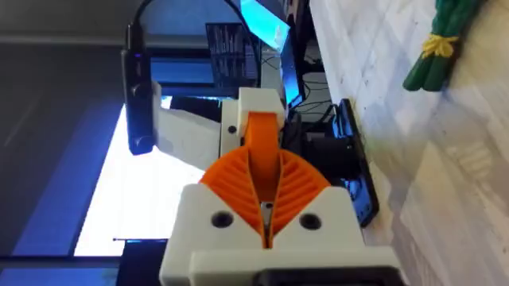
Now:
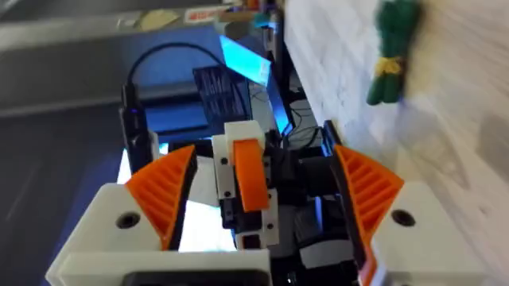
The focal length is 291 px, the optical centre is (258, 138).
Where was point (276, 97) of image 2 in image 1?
[289, 65]
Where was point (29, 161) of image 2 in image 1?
[29, 96]
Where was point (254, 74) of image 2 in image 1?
[269, 38]
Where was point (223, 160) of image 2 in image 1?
[231, 129]
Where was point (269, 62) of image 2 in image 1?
[288, 27]
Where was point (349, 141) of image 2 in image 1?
[367, 125]
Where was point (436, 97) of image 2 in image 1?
[494, 92]
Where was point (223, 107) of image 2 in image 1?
[232, 68]
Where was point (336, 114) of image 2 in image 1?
[355, 94]
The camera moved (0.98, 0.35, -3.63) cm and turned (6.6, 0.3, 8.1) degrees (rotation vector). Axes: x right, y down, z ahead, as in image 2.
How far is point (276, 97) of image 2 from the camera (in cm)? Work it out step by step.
Same point in image 1: (289, 65)
Lens distortion: small
With the camera's turn undone = (289, 65) rotated by (-6.6, -0.3, -8.1) degrees = (279, 96)
Parallax in x = 279 - 276 = 3 px, too small to triangulate
Depth by eye ≈ 113.7 cm
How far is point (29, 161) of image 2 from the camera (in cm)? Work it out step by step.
Same point in image 1: (29, 96)
Lens distortion: small
With the camera's turn undone = (29, 96) rotated by (-6.6, -0.3, -8.1) degrees = (26, 162)
Parallax in x = 26 - 29 = -3 px, too small to triangulate
Depth by eye ≈ 252.7 cm
